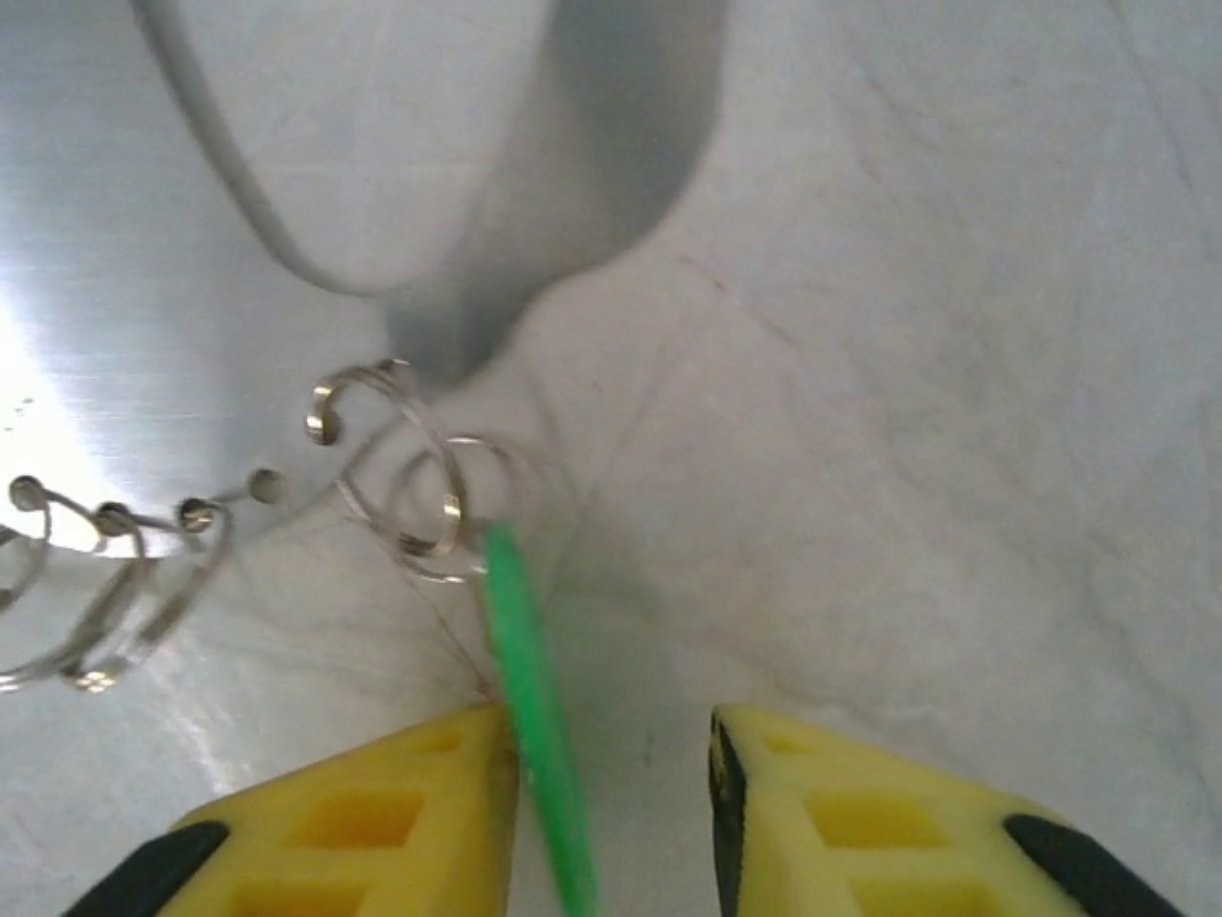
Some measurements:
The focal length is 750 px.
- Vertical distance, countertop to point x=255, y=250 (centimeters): 0.0
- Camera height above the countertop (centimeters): 9.2
